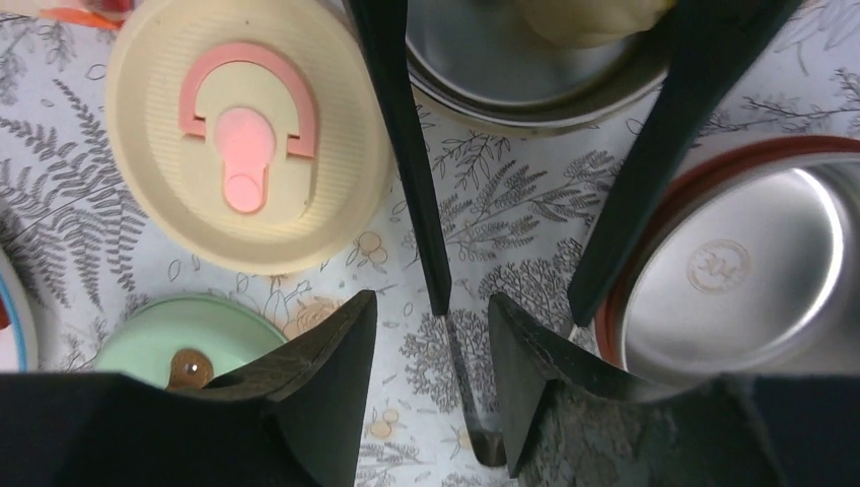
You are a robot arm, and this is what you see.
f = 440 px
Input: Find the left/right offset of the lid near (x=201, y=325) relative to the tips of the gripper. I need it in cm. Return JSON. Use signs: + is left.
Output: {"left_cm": 10.6}
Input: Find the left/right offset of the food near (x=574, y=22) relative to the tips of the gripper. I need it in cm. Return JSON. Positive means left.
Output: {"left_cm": -4.0}
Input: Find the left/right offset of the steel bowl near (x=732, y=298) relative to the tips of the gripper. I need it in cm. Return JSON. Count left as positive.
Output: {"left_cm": -12.9}
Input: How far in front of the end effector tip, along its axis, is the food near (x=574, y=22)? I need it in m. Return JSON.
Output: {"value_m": 0.046}
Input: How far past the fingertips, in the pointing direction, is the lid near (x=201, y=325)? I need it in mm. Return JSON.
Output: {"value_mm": 20}
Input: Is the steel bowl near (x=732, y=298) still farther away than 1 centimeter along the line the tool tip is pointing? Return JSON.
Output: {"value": true}
